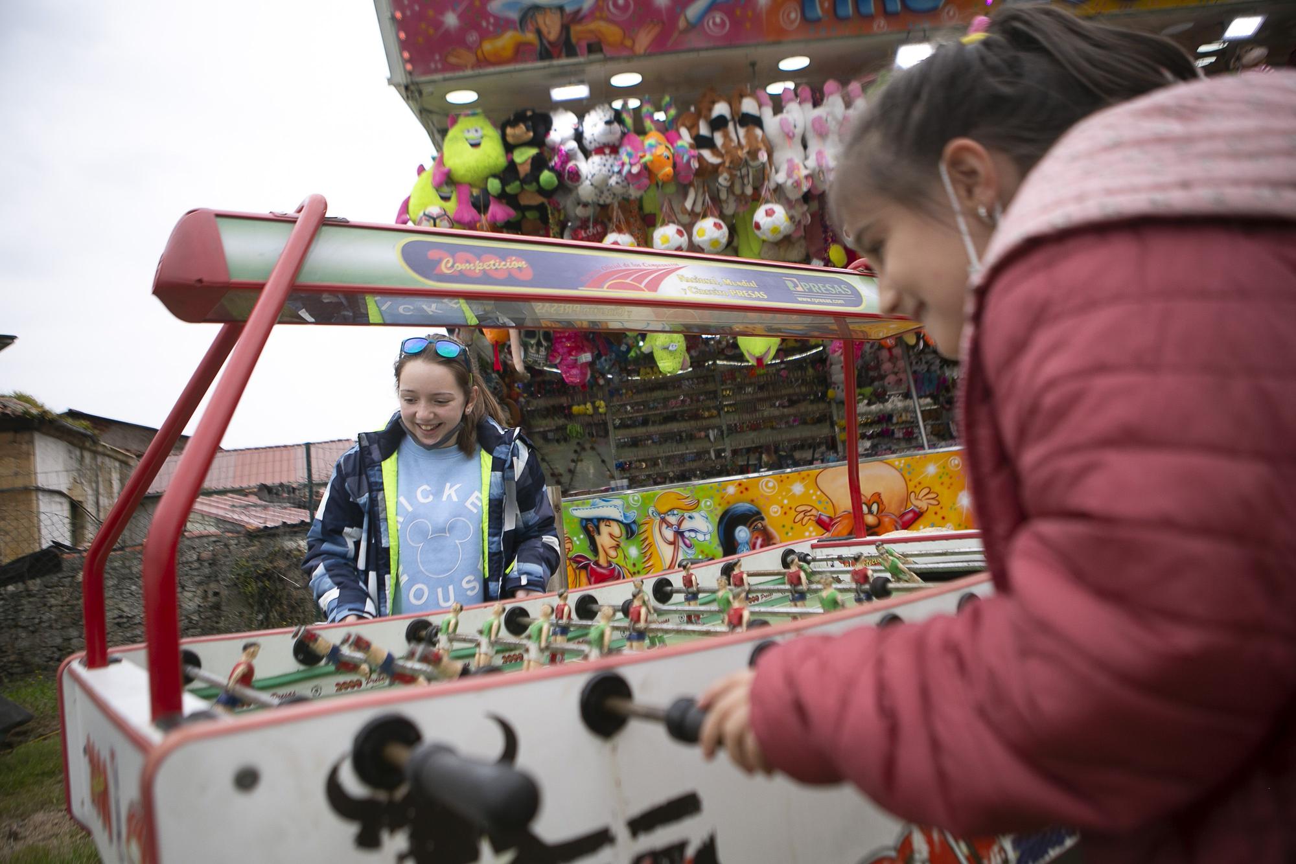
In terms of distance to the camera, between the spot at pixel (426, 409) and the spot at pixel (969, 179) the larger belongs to the spot at pixel (426, 409).
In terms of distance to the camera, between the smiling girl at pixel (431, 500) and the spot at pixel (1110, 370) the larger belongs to the smiling girl at pixel (431, 500).
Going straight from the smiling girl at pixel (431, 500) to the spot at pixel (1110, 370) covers 151cm.
